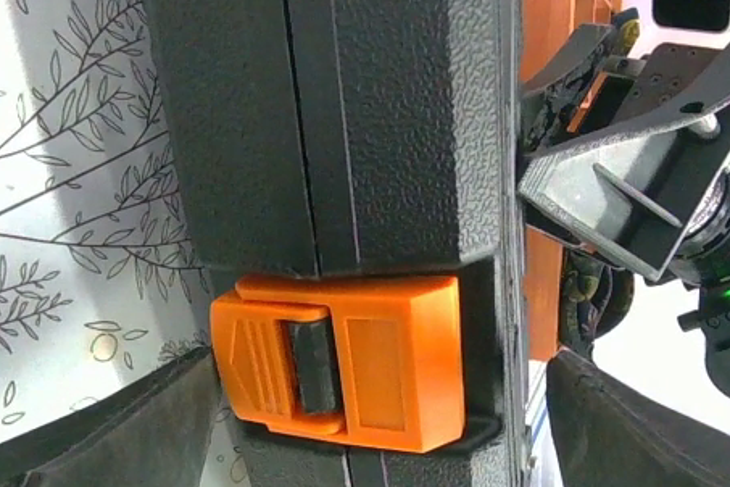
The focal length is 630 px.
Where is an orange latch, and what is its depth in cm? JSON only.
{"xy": [397, 358], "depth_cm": 12.0}
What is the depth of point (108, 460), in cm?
9.2
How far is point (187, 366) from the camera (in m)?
0.129
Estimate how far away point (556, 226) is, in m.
0.283
